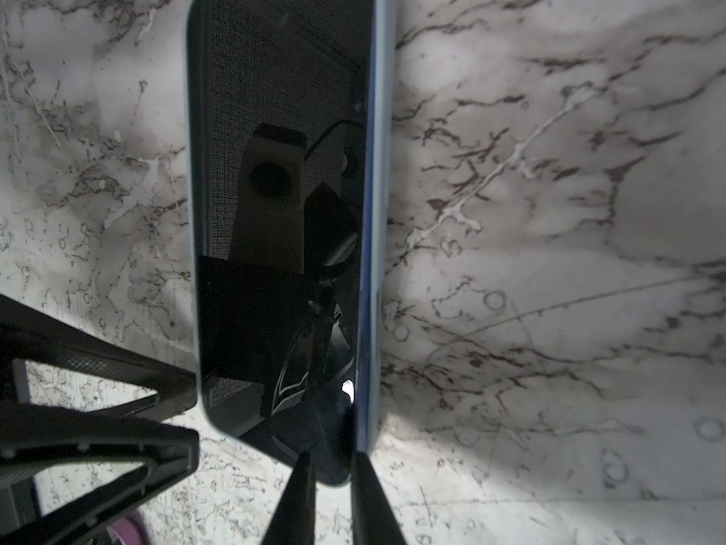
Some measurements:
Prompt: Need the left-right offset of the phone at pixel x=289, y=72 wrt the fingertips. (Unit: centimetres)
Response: Left 1.2 cm

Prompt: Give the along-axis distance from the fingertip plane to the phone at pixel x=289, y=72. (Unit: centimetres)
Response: 6.0 cm

